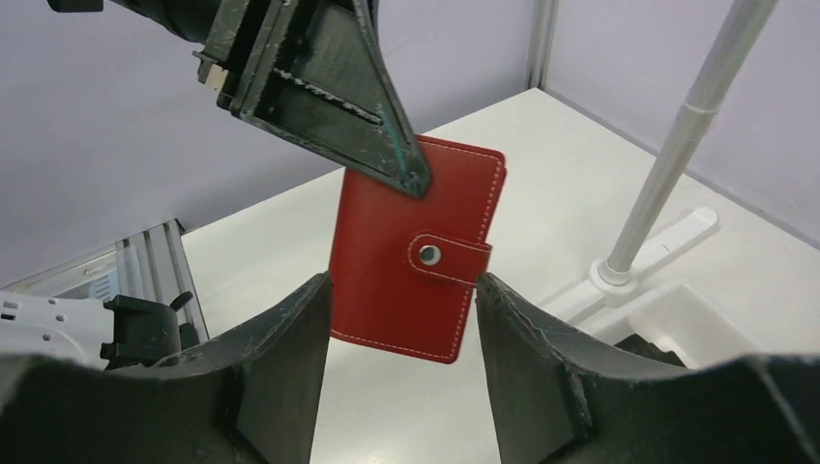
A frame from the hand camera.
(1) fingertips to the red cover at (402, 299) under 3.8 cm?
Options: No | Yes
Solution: No
